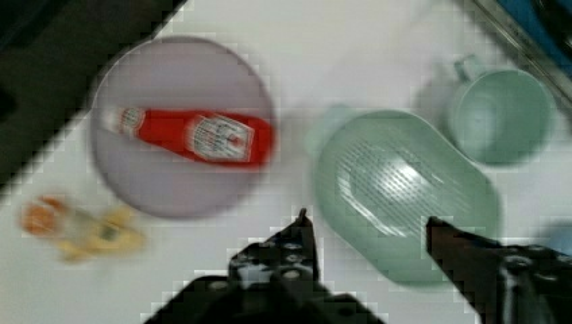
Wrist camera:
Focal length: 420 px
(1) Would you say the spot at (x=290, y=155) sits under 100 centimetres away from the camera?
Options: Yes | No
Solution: Yes
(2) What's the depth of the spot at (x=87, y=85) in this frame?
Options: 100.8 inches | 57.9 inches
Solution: 57.9 inches
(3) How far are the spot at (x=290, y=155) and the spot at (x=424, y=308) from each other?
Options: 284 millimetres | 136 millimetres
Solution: 284 millimetres
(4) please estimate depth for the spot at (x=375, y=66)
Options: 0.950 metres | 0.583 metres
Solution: 0.583 metres
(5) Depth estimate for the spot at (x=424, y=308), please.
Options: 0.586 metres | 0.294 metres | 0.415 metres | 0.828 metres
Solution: 0.586 metres
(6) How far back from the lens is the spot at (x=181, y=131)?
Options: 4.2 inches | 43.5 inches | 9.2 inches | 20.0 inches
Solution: 20.0 inches
